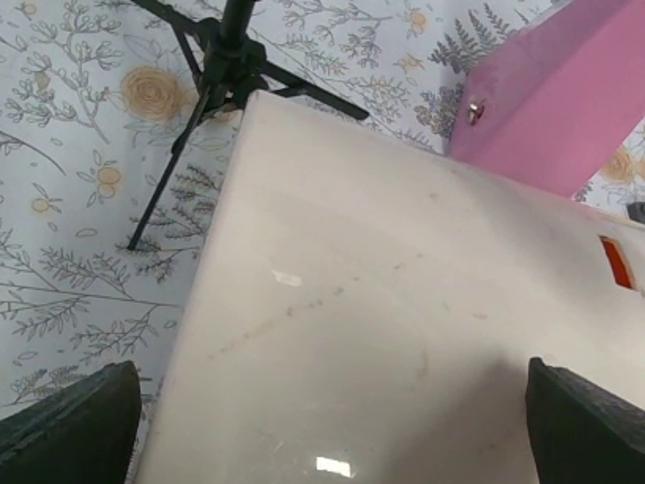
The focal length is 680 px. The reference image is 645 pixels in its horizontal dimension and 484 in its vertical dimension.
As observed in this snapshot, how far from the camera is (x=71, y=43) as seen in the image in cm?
43.3

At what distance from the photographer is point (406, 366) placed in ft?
0.460

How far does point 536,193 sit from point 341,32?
34.0 centimetres

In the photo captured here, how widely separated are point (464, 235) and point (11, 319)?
280 millimetres

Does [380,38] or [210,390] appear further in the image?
[380,38]

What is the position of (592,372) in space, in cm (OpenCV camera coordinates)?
(6.3, 3.1, 15.5)

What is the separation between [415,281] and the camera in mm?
150

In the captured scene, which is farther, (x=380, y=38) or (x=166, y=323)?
(x=380, y=38)

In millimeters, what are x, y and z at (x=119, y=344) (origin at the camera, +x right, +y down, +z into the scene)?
(-111, 56, 370)

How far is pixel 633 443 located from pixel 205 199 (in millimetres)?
349

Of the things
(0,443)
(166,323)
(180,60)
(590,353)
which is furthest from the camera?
(180,60)

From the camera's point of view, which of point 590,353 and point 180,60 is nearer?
point 590,353

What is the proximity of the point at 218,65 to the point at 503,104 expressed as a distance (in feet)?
0.603

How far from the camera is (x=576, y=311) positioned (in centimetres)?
16.3

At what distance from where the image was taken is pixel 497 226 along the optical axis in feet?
0.562

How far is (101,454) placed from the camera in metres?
0.121

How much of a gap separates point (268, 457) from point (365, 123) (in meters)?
0.379

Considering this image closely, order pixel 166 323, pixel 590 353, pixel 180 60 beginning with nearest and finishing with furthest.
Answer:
pixel 590 353 → pixel 166 323 → pixel 180 60

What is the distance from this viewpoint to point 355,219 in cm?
15.4

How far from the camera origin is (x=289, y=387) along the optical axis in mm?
131

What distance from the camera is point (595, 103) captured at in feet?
1.336

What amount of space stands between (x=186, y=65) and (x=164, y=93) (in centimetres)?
2.7

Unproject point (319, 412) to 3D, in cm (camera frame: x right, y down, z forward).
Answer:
(-0.1, 3.4, 13.1)
